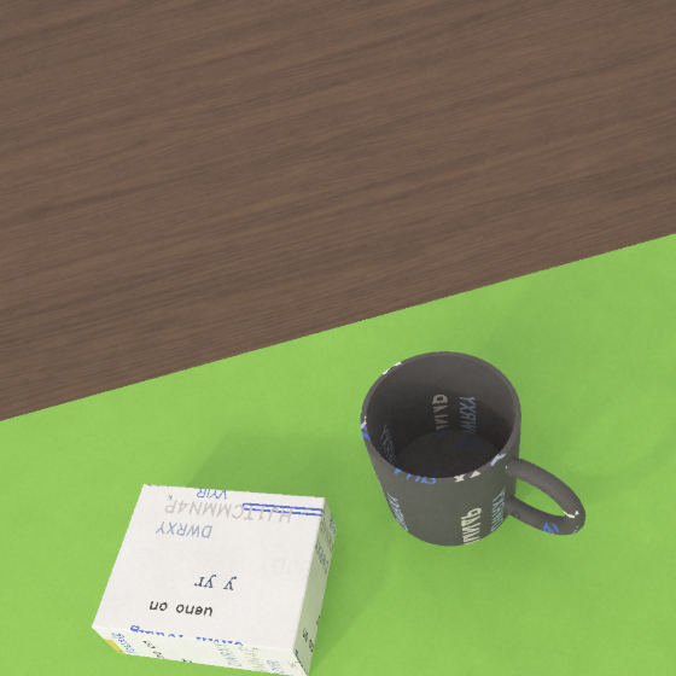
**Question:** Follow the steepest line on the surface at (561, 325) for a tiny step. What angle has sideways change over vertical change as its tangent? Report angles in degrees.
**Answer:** Approximately 90°

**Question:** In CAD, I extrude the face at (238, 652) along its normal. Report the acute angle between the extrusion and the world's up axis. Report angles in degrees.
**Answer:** Approximately 90°

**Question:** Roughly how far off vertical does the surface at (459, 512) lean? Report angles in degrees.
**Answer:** Approximately 3°

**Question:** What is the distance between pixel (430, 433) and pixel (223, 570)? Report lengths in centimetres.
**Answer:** Approximately 14.9 cm

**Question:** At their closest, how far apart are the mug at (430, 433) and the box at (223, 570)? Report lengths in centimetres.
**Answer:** Approximately 3.1 cm

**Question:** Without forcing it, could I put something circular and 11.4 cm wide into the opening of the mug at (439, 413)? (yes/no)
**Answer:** No

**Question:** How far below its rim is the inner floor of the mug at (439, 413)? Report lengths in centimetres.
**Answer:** Approximately 6.8 cm

